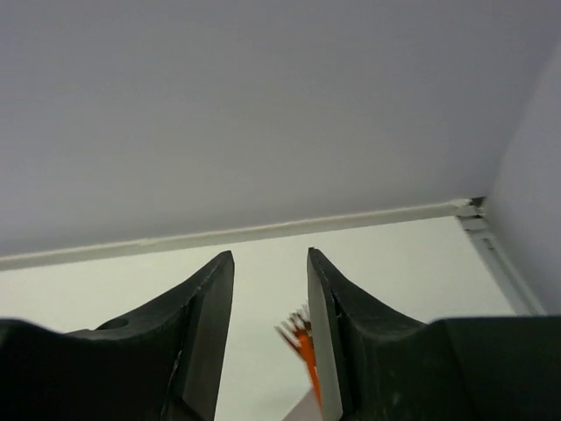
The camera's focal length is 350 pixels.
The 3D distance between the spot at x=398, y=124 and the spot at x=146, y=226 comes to 41 cm.
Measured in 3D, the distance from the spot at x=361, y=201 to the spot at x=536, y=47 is 29 cm.
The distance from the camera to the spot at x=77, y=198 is 52 cm.
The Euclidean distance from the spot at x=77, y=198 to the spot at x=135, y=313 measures 52 cm.
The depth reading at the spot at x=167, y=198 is 53 cm.
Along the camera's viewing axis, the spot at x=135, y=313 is 8 cm out.
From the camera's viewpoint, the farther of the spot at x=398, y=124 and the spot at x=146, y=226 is the spot at x=146, y=226.
